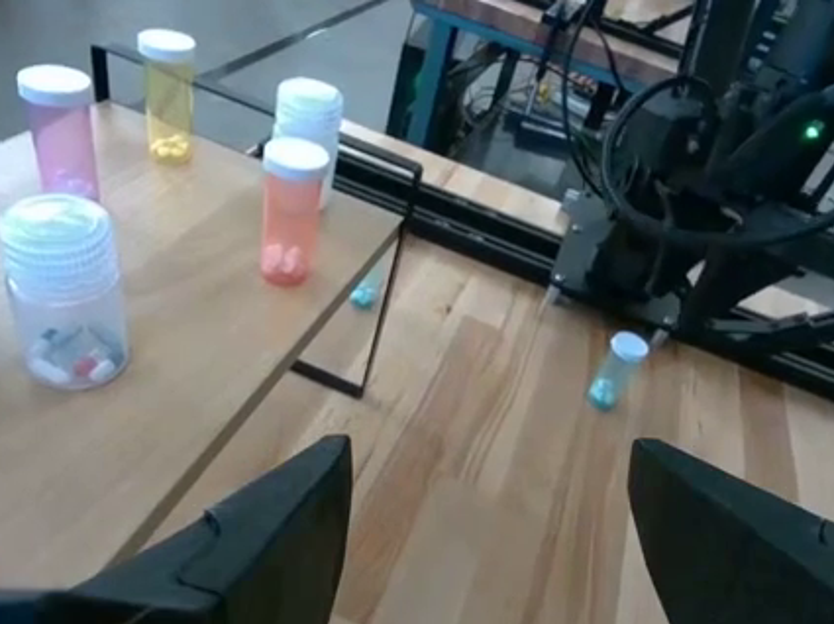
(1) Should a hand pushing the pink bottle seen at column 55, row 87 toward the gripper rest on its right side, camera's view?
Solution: No
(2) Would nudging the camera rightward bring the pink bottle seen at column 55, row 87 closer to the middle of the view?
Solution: No
